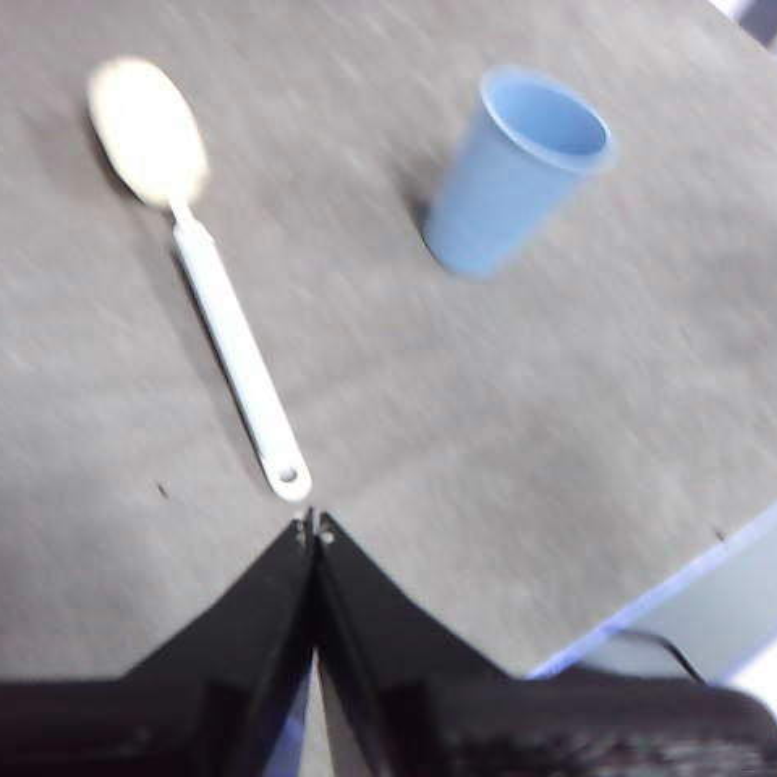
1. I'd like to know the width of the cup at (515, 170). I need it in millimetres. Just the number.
73
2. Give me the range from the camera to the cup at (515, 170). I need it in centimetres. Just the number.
43.2
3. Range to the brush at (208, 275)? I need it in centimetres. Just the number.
39.2
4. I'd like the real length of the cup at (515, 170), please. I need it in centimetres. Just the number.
13.3
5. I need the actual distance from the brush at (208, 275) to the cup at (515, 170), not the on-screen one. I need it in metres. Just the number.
0.191
